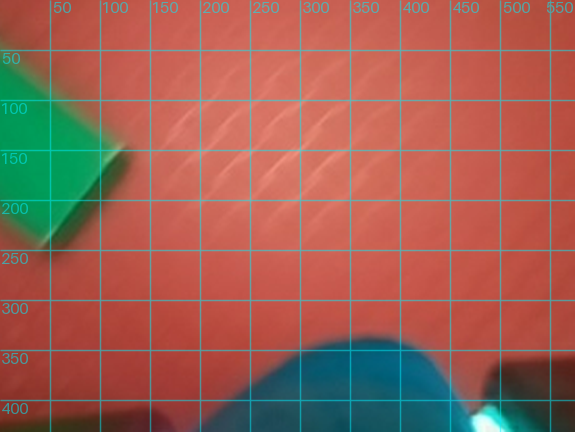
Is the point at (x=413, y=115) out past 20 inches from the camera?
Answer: no
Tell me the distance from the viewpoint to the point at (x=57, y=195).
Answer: approximately 6.7 inches
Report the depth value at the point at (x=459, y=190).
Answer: approximately 7.2 inches
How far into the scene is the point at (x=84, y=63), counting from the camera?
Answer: approximately 7.2 inches
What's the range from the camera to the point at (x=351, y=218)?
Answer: approximately 7.1 inches
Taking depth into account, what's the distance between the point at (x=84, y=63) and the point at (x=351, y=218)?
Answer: approximately 3.2 inches
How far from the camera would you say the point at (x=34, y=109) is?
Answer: approximately 6.7 inches
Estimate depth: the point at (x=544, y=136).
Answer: approximately 7.2 inches
